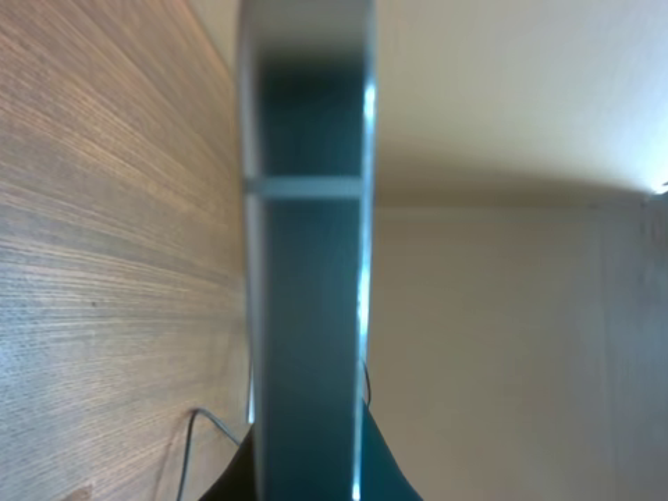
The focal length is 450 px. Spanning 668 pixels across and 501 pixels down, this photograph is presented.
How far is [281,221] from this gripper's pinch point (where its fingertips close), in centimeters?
6.1

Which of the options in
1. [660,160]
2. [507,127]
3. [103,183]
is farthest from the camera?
[660,160]

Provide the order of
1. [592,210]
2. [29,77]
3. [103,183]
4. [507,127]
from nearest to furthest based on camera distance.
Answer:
[29,77] < [103,183] < [507,127] < [592,210]

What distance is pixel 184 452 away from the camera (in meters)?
0.40

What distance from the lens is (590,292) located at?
3.137ft

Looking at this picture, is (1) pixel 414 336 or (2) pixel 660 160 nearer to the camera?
(2) pixel 660 160

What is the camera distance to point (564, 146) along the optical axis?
0.70m

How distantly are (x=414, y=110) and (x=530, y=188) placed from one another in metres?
0.45

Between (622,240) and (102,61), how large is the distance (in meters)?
1.03

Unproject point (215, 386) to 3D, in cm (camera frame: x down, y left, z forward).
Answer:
(14.3, 12.6, 47.2)

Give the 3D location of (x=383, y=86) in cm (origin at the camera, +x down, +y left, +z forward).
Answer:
(-19.1, -5.7, 52.9)

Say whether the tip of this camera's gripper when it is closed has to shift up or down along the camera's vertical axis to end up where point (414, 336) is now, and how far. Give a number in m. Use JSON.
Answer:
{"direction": "down", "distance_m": 0.147}

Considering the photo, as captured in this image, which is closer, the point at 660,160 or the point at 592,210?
the point at 660,160

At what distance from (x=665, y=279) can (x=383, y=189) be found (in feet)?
2.03

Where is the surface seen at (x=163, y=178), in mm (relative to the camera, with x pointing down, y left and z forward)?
(-57, 136, 354)

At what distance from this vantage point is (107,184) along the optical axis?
28.2cm

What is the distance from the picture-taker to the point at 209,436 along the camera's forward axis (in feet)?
1.51

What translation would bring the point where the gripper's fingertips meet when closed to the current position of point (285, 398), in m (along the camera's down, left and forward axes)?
(-0.017, 0.001, -0.044)

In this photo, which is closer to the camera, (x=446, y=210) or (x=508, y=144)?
(x=508, y=144)

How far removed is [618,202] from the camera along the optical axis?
38.82 inches

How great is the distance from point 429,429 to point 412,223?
1.425ft

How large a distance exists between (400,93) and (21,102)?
420 mm

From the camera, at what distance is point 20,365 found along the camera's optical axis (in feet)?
0.70

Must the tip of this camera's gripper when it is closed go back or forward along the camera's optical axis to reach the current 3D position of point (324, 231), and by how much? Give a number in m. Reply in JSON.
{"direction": "back", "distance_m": 0.048}

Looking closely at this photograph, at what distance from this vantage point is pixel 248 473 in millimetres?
62

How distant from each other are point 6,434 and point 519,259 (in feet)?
3.12

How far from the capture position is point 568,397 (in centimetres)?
92.3
